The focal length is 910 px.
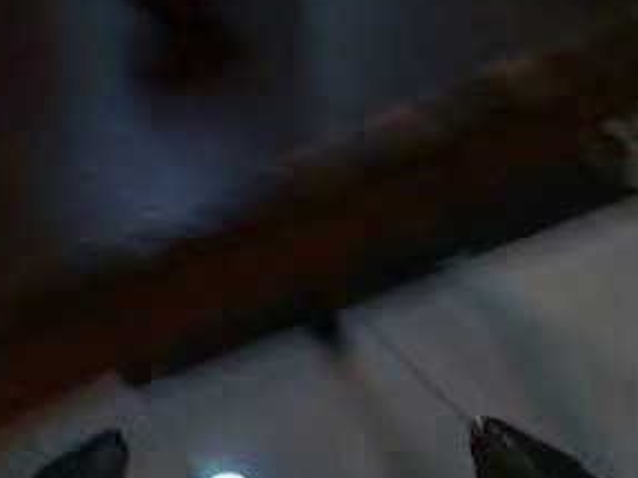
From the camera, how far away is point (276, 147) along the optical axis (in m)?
0.39

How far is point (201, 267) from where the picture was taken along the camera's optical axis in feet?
1.18

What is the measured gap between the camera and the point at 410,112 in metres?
0.41

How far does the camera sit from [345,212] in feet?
1.28

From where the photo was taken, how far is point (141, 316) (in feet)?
1.16

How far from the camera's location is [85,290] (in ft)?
1.10

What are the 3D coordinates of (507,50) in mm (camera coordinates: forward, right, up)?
(458, 90, 89)

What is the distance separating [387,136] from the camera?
1.305 feet

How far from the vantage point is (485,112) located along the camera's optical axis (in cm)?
42.4

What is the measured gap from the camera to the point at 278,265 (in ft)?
1.26

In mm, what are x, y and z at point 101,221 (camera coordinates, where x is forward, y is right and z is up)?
(354, -86, 7)
